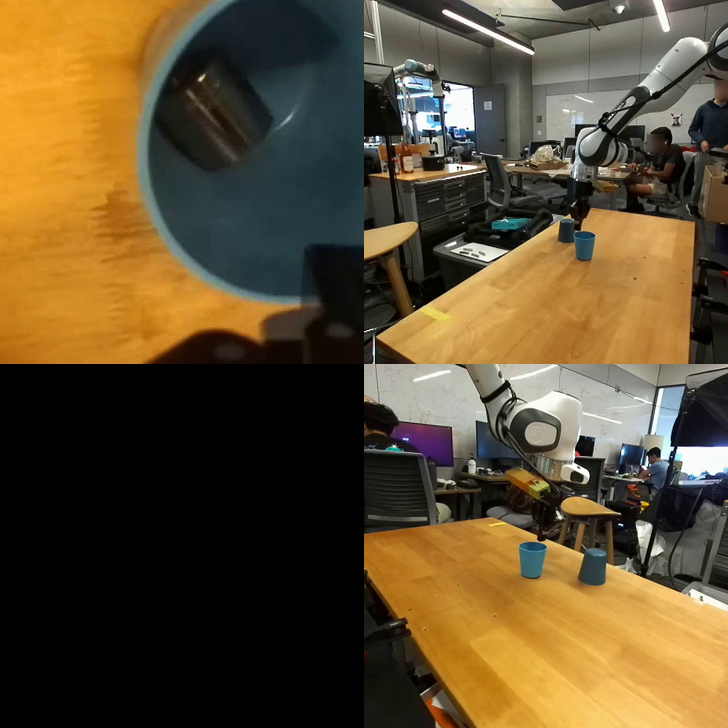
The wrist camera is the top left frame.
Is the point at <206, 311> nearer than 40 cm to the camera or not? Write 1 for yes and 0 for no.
1
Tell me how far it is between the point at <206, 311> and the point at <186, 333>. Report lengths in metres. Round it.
0.01 m
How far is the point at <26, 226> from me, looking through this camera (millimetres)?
252 mm
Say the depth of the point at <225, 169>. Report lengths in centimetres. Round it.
24 cm
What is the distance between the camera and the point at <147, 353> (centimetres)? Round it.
27 cm
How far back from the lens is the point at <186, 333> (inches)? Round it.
11 in
